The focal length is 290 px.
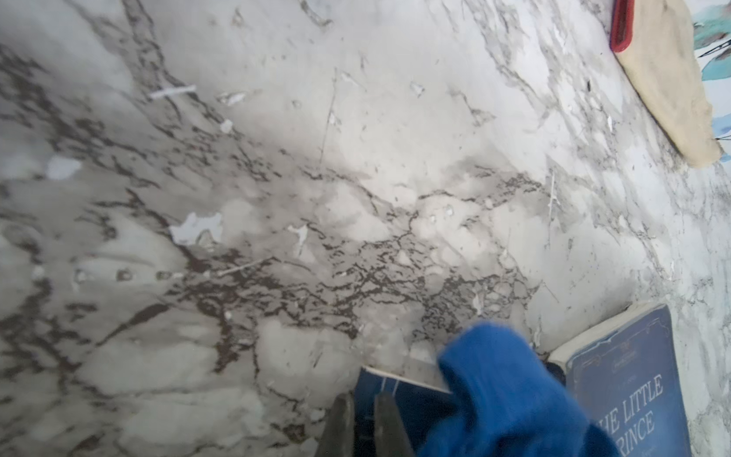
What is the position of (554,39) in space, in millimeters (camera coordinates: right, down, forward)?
(120, -113, 196)

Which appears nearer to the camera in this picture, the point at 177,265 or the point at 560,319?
the point at 177,265

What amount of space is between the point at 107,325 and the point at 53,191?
30 mm

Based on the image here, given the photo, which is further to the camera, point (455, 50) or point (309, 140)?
point (455, 50)

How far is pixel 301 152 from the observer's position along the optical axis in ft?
0.32

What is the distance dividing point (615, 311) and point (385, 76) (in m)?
0.24

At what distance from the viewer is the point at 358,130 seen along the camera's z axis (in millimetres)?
109

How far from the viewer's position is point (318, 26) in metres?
0.10

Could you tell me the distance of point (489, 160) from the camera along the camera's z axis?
0.15m

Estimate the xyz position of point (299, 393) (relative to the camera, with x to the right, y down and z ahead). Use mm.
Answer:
(-20, 48, 90)

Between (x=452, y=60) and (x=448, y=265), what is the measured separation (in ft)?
0.29

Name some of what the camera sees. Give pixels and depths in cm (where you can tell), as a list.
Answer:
- cover [406,394]: 9.5 cm
- cloth [511,408]

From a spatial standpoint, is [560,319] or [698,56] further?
[698,56]

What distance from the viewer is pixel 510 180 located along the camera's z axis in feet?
0.52

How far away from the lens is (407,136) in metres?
0.12

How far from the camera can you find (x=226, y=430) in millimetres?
78

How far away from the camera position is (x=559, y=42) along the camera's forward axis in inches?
7.82

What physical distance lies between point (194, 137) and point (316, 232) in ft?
0.14
